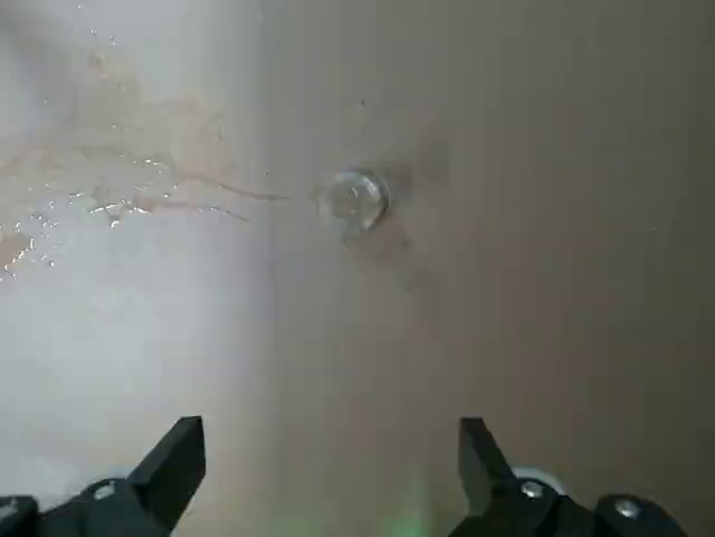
Input: Estimate the distance between the camera and the spot at (x=273, y=273). (in cm) Answer in JSON.
Output: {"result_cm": 62.1}
Input: Estimate the distance between the camera and the spot at (x=571, y=222). (in cm) Answer in JSON.
Output: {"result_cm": 59.1}
Input: Estimate the distance between the camera and the spot at (x=212, y=395). (in cm) Answer in JSON.
Output: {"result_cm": 65.0}
